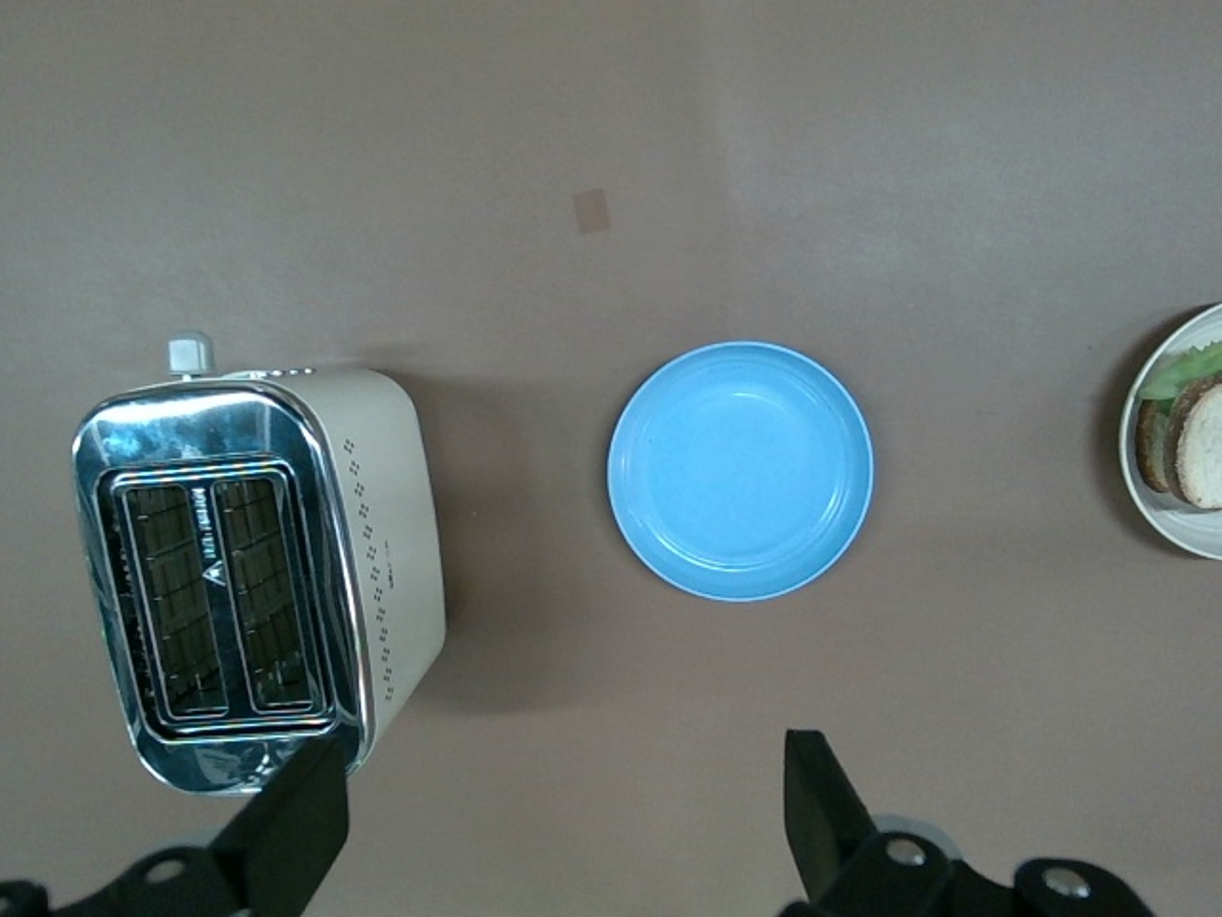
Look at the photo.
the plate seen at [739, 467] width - 19.9 cm.
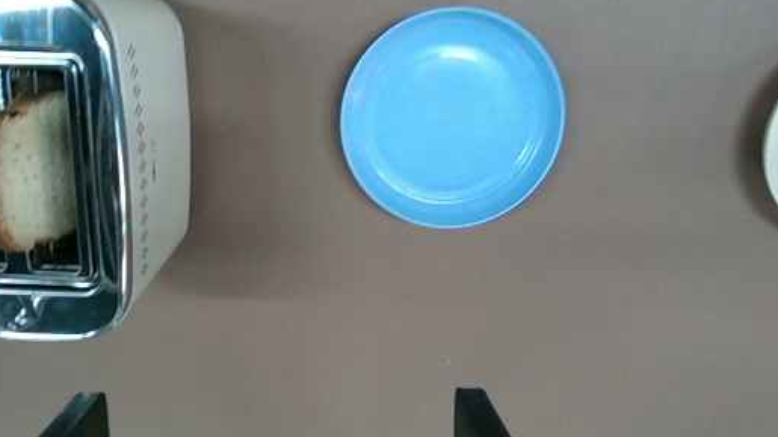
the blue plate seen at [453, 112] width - 19.8 cm.
